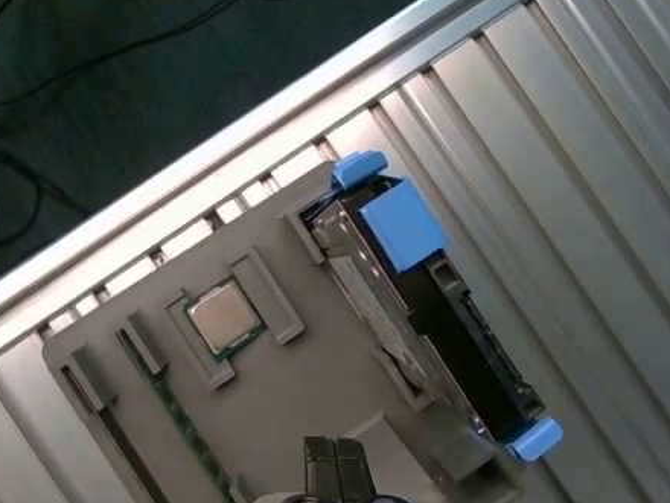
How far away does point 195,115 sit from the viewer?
3.824 feet

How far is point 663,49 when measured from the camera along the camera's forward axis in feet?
1.28

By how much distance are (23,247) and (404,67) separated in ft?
3.32

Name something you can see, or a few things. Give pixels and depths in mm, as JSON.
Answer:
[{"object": "grey fixture tray", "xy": [305, 392], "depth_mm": 353}, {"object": "processor chip", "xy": [216, 317], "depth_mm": 340}, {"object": "green memory stick", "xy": [171, 426], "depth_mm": 345}]

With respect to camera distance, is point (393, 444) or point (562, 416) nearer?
point (393, 444)

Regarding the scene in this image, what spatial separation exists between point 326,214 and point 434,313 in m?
0.07

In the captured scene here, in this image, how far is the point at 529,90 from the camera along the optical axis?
380 mm

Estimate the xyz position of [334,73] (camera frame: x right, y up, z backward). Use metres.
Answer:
(-0.001, 0.108, -0.365)

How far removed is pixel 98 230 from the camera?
0.35 m

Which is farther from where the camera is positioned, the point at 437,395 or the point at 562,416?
the point at 562,416

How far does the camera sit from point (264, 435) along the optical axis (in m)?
0.35

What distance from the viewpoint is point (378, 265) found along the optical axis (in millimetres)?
211

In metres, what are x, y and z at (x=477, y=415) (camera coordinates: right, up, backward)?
(0.049, -0.057, -0.213)

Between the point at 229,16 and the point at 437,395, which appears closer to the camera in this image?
the point at 437,395

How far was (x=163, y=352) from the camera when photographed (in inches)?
13.55

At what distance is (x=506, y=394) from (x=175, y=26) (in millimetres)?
1139

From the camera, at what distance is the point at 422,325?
212 mm

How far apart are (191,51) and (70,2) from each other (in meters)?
0.26
